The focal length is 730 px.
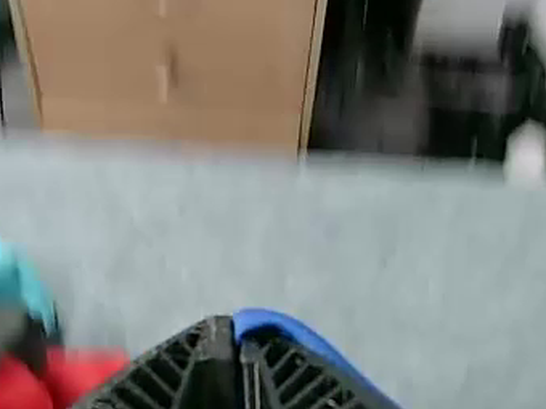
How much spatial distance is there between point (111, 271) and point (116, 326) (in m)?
0.046

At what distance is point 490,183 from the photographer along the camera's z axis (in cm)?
55.1

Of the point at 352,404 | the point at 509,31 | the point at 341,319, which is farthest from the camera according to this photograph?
the point at 509,31

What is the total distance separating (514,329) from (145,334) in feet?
0.770

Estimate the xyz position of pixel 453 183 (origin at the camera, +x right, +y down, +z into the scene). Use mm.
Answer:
(136, -16, 553)

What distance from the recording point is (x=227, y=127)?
1310 millimetres

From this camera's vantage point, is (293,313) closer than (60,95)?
Yes

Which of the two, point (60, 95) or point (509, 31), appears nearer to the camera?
point (60, 95)

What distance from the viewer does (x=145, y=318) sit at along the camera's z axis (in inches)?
18.75

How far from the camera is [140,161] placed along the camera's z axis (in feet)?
1.892

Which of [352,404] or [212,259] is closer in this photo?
[352,404]

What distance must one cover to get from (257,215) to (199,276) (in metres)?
0.068

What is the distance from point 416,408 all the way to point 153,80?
3.011ft

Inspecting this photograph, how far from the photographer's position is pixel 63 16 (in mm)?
1157

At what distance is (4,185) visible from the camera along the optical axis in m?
0.564

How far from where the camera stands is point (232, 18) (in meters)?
1.146

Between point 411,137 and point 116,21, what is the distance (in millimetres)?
736

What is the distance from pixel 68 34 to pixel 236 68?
0.907ft

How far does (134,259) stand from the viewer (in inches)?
20.12

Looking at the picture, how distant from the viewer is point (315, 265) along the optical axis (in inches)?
19.77

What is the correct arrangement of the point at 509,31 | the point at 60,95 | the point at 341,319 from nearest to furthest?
1. the point at 341,319
2. the point at 60,95
3. the point at 509,31

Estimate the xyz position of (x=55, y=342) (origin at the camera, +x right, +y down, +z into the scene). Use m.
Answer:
(-0.140, 0.089, 0.468)

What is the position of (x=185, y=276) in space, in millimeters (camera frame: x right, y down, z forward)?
(-60, 49, 498)
